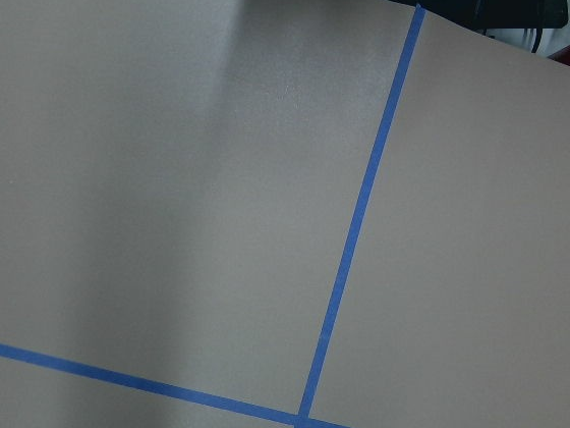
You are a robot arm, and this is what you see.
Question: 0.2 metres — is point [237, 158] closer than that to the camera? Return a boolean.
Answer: False

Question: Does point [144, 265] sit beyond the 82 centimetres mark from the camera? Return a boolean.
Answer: False

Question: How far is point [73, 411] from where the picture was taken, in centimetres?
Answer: Depth: 40.8 centimetres.

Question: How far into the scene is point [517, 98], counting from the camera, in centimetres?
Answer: The camera is 46.0 centimetres from point [517, 98].

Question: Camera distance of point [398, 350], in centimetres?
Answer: 44.2 centimetres.

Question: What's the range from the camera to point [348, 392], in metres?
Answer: It's about 0.436 metres away.

